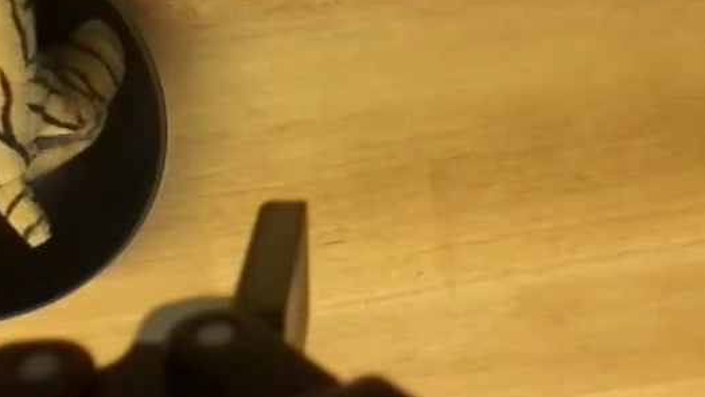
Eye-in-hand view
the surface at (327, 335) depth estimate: 50.3 cm.
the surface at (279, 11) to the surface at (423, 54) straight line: 6.7 cm.
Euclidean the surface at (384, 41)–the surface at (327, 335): 15.8 cm.
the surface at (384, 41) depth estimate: 43.2 cm.
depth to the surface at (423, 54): 43.8 cm.
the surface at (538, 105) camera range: 45.5 cm.
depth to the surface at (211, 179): 45.6 cm.
